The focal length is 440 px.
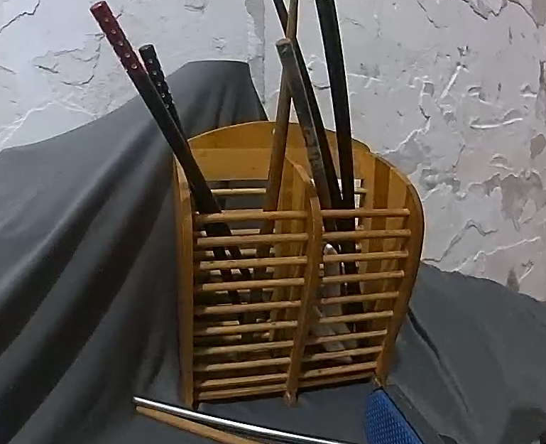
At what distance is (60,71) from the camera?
427 mm

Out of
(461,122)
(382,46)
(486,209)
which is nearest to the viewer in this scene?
(382,46)

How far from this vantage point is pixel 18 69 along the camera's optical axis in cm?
40.6

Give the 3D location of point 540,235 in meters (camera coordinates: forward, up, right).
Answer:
(0.841, -0.014, 0.603)

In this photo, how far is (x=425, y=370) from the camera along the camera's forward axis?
312 mm

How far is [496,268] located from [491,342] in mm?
536

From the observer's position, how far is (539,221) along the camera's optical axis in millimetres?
825

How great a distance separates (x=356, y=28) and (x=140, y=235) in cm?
45.0

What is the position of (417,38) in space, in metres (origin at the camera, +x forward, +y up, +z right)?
(0.592, 0.274, 0.226)

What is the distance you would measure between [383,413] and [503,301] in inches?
14.94

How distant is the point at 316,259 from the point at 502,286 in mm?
322

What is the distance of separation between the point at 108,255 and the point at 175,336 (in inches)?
3.38

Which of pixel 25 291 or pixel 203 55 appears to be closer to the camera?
pixel 25 291

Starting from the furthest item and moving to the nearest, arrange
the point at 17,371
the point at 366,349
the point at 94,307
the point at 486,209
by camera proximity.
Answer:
the point at 486,209, the point at 366,349, the point at 94,307, the point at 17,371

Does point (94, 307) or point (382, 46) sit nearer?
point (94, 307)

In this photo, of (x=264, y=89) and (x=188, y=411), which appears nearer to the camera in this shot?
(x=188, y=411)

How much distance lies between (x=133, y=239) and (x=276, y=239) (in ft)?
0.285

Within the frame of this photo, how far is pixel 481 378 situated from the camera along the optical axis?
0.966 ft

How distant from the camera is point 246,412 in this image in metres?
0.259

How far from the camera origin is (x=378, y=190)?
28.6 cm

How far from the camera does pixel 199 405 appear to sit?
0.260 m

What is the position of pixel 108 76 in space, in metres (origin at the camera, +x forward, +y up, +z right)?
(0.450, 0.169, -0.178)

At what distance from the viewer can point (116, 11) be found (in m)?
0.432
